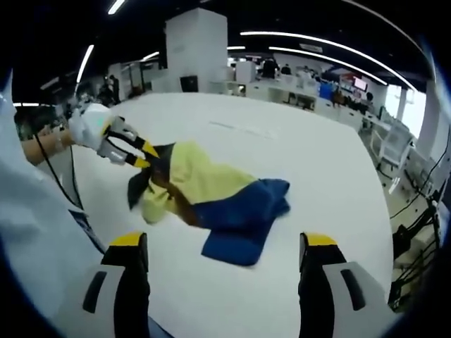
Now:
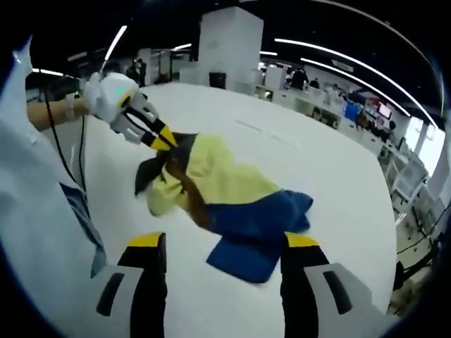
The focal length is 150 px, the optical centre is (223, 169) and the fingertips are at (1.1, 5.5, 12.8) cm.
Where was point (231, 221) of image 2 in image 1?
[216, 215]
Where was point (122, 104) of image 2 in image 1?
[104, 132]
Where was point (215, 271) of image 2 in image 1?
[209, 261]
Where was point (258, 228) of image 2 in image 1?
[241, 217]
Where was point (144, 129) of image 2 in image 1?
[126, 151]
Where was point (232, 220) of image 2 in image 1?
[216, 215]
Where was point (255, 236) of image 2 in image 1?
[239, 225]
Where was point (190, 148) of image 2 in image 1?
[170, 158]
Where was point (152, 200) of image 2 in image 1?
[145, 210]
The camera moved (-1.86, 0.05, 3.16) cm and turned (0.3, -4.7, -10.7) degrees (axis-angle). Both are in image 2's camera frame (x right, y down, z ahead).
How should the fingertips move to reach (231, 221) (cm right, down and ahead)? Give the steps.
In image 1: (216, 215)
Lens distortion: too large to triangulate
Estimated depth: about 21.5 cm
Right of the camera: about 1.3 cm
Down from the camera: about 7.7 cm
From the fingertips = (right, down, depth) - fingertips = (1.3, 7.7, 21.5) - (1.1, 5.5, 12.8) = (0.2, 2.2, 8.7) cm
If I closed now, would that point be between the fingertips? no
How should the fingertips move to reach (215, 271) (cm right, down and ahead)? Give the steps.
In image 1: (209, 261)
Lens distortion: too large to triangulate
Estimated depth: about 16.2 cm
Right of the camera: about -1.0 cm
Down from the camera: about 13.2 cm
From the fingertips = (right, down, depth) - fingertips = (-1.0, 13.2, 16.2) - (1.1, 5.5, 12.8) = (-2.1, 7.7, 3.4) cm
If I closed now, would that point be between the fingertips? no
